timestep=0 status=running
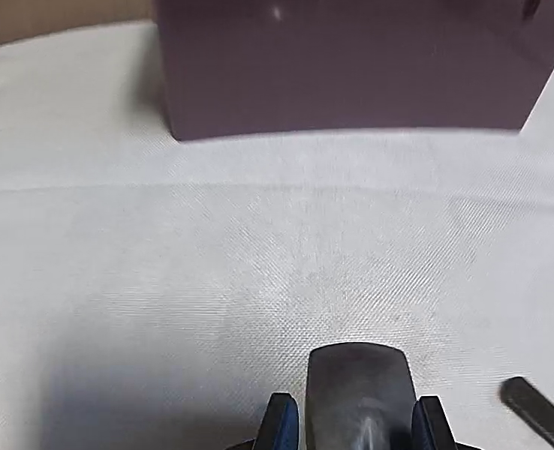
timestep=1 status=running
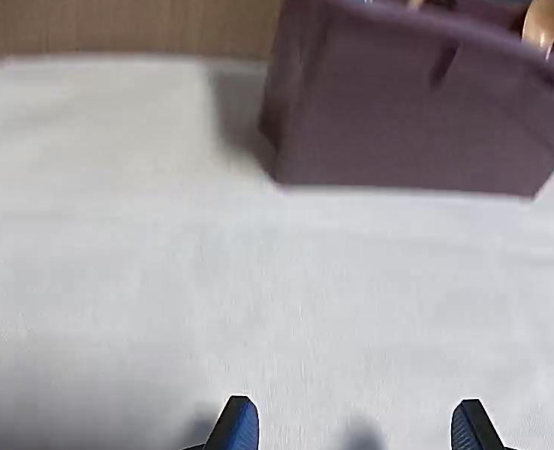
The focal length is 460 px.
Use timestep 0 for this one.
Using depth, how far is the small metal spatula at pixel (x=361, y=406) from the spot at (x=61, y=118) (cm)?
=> 19.7 centimeters
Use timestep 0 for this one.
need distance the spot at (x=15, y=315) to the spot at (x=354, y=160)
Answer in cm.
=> 15.0 centimeters
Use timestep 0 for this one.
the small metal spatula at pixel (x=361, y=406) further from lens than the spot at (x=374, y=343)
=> No
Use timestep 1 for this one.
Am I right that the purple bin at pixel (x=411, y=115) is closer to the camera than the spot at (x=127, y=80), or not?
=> Yes
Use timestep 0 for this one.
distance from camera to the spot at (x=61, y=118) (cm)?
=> 21.6 centimeters
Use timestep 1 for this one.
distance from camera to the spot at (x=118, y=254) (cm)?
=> 17.6 centimeters
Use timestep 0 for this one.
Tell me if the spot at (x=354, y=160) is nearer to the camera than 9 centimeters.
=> No
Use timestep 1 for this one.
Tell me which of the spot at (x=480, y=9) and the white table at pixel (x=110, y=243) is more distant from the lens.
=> The spot at (x=480, y=9)
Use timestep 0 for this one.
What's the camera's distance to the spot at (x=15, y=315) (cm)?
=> 14.6 centimeters
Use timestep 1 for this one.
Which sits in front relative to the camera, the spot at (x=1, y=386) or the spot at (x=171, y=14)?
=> The spot at (x=1, y=386)
